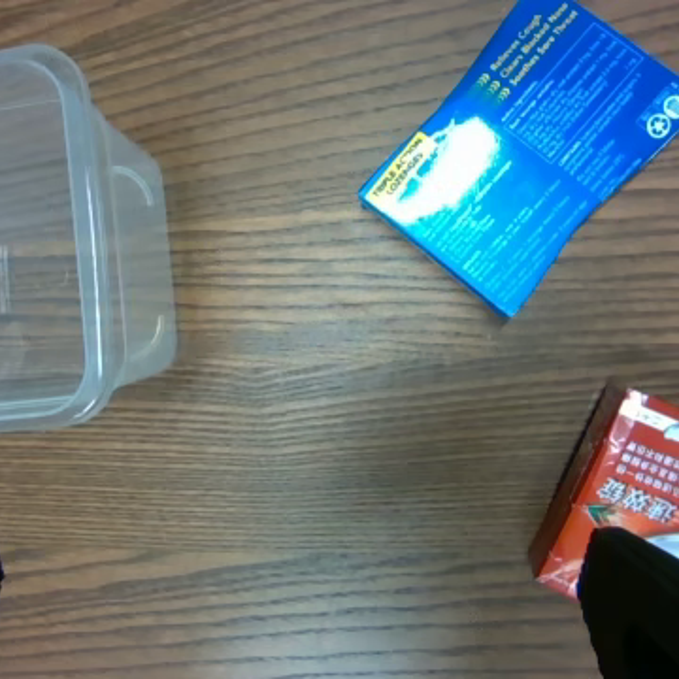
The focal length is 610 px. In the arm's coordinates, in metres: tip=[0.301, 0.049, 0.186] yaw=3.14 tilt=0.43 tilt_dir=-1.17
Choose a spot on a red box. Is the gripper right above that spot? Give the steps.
Red box: at (670, 478)
Where the gripper would land: (357, 399)
Error right in the image ≈ 0.120 m
Error up in the image ≈ -0.022 m
Image right, in the arm's axes = (cos(yaw), sin(yaw)) = (cos(3.14), sin(3.14)) = (-1.000, 0.002)
Image up, in the arm's axes = (-sin(yaw), cos(yaw)) = (-0.002, -1.000)
Move = error right × image right + error up × image up = 0.120 × (-1.000, 0.002) + (-0.022) × (-0.002, -1.000) = (-0.120, 0.022) m
Goal = tip + move = (0.301, 0.049) + (-0.120, 0.022) = (0.181, 0.071) m
Distance to move = √((-0.120)² + 0.022²) = 0.122 m
Lined up (within 0.02 m)? 0.122 ≥ 0.02, so no
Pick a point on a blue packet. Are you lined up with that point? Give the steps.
Blue packet: at (564, 110)
Where the gripper would land: (357, 399)
Error right in the image ≈ 0.082 m
Error up in the image ≈ 0.120 m
Image right, in the arm's axes = (cos(yaw), sin(yaw)) = (cos(3.14), sin(3.14)) = (-1.000, 0.002)
Image up, in the arm's axes = (-sin(yaw), cos(yaw)) = (-0.002, -1.000)
Move = error right × image right + error up × image up = 0.082 × (-1.000, 0.002) + 0.120 × (-0.002, -1.000) = (-0.082, -0.120) m
Goal = tip + move = (0.301, 0.049) + (-0.082, -0.120) = (0.219, -0.071) m
Distance to move = √((-0.082)² + (-0.120)²) = 0.145 m
Lined up (within 0.02 m)? 0.145 ≥ 0.02, so no
